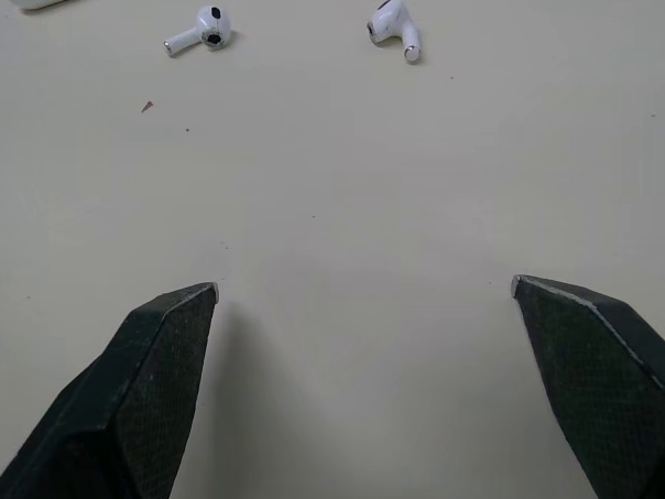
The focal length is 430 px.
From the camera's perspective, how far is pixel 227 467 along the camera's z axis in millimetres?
95

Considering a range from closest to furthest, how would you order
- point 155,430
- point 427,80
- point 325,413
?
point 155,430 < point 325,413 < point 427,80

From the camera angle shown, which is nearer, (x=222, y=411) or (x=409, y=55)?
(x=222, y=411)

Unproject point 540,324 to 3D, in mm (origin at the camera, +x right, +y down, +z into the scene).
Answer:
(43, 16, 88)

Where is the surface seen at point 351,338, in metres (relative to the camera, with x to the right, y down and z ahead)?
(0.005, 0.023, 0.110)

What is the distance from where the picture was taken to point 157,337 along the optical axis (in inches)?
2.67

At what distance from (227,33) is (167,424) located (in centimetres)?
17.0

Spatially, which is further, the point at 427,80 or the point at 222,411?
the point at 427,80

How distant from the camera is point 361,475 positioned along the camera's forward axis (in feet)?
0.303

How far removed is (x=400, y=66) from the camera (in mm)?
166

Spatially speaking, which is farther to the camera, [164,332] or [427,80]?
[427,80]

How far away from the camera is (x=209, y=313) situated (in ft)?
0.311

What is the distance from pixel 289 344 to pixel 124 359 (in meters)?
0.053

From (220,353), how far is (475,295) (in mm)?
68

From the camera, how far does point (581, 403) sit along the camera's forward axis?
0.073 meters

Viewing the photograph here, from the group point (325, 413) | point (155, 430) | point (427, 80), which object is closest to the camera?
point (155, 430)

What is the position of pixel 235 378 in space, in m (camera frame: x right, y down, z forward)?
(-0.024, 0.032, 0.107)

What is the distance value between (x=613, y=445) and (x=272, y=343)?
0.076 meters

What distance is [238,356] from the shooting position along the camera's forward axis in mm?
110

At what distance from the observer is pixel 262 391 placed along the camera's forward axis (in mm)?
104

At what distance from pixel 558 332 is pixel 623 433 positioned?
0.071ft

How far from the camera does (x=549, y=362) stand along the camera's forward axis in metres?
0.084

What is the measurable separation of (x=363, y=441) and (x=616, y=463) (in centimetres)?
4.9
